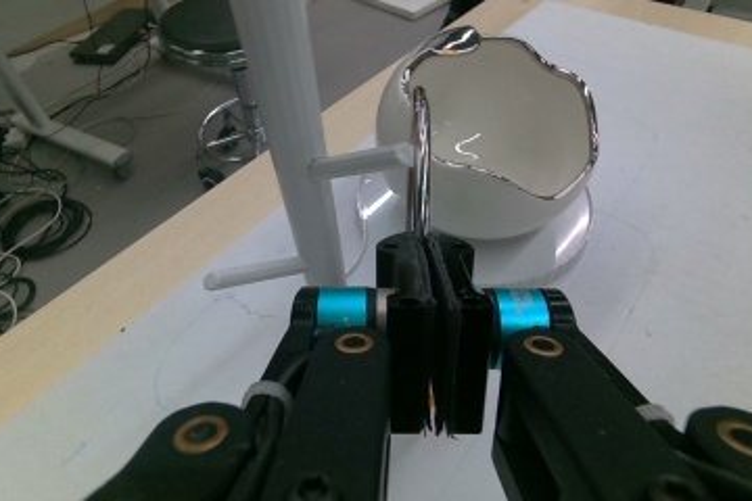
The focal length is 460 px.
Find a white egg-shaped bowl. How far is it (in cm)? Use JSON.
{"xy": [510, 103], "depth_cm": 30.7}
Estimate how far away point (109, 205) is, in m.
1.327
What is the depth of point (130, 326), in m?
0.283
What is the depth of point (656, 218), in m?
0.326
